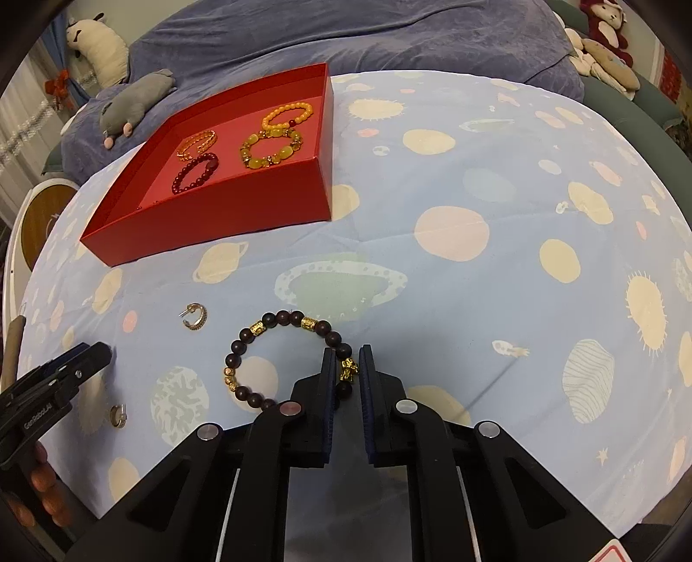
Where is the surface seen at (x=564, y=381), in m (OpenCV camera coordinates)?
(0.113, 0.047, 0.100)

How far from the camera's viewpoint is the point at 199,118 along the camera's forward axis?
11.01 inches

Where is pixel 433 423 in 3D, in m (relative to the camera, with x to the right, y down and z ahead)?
(0.026, 0.039, 0.070)

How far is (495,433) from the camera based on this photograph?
0.063 metres

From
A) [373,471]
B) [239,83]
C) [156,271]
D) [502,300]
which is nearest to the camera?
[373,471]

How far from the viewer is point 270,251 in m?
0.165

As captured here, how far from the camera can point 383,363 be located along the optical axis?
0.123m

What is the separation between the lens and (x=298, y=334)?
0.136 m

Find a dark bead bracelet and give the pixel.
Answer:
(277, 349)

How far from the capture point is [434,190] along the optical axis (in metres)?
0.171

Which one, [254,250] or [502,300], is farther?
[254,250]

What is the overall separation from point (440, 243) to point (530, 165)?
0.137 m

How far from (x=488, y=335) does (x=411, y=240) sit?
2.77 inches

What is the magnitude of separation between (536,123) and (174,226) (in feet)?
1.260

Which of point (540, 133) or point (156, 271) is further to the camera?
point (540, 133)

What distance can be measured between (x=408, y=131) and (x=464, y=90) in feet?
0.549

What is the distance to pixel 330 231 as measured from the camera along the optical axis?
166mm

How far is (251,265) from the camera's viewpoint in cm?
16.2
